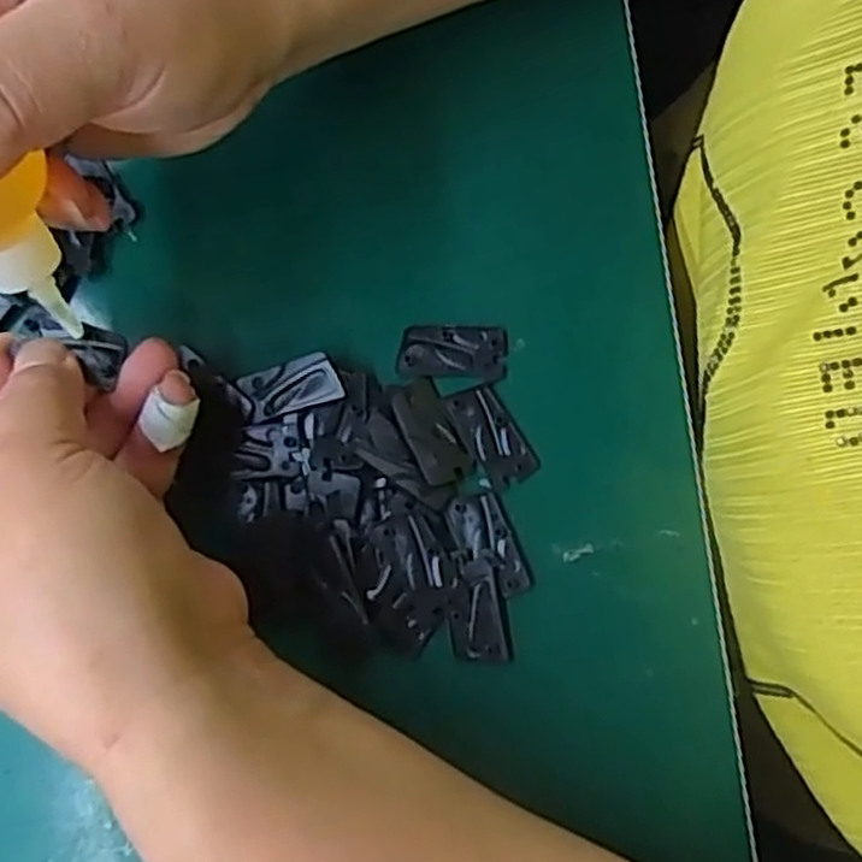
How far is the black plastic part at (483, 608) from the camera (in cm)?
27.0
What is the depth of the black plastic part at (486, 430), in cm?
28.0
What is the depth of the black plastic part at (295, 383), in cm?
27.8
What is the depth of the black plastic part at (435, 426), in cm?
28.0
